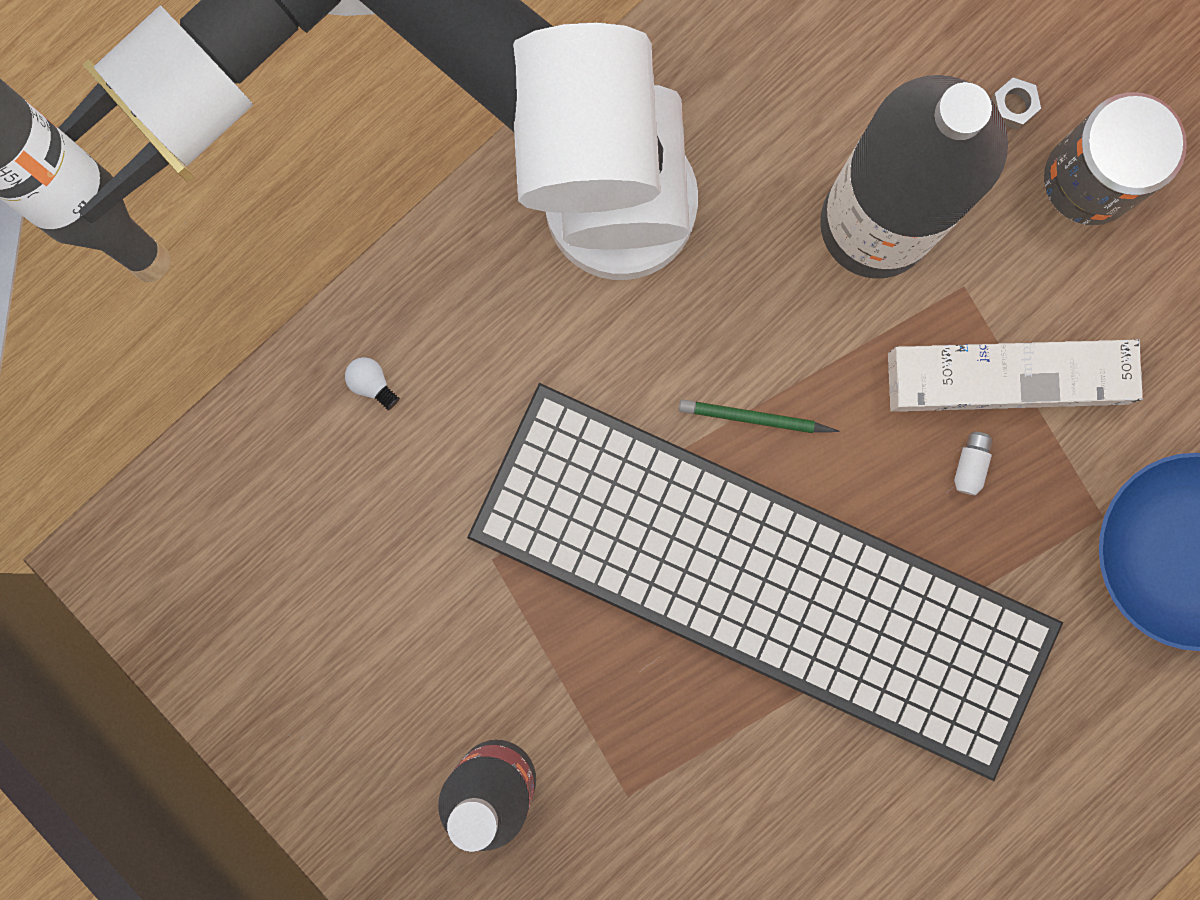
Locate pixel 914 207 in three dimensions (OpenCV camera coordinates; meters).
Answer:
(0.198, -0.153, 1.032)

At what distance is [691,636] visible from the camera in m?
1.229

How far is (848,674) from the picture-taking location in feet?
4.023

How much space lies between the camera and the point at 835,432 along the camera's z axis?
1.254 metres

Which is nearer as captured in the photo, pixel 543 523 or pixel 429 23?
pixel 429 23

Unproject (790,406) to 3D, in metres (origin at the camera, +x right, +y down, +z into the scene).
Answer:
(0.146, -0.033, 1.255)

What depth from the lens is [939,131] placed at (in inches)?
38.31

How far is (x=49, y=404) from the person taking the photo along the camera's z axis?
212.1cm

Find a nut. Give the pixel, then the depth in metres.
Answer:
(1025, 94), 1.264 metres

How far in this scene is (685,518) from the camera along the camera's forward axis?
1.232 m

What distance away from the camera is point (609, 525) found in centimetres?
123.2

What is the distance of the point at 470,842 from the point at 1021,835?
45.9cm

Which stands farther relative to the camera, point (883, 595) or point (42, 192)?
point (883, 595)

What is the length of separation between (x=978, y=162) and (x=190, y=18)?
1.725 feet

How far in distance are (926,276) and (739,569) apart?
0.883 feet

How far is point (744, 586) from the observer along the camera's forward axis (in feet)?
4.030

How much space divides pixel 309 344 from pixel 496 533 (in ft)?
0.678

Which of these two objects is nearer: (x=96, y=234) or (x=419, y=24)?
(x=419, y=24)

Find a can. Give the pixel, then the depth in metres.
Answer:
(1115,158), 1.158 metres
